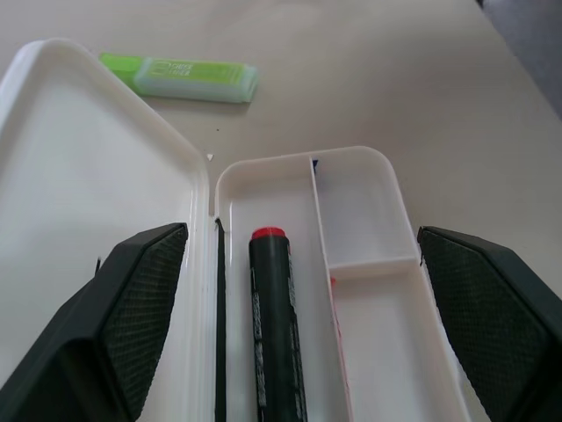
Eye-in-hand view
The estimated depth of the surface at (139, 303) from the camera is 6.8 centimeters.
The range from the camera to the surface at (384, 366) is 13.5 centimeters.
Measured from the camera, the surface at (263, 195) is 18.1 centimeters away.
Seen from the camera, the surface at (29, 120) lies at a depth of 10.4 centimeters.
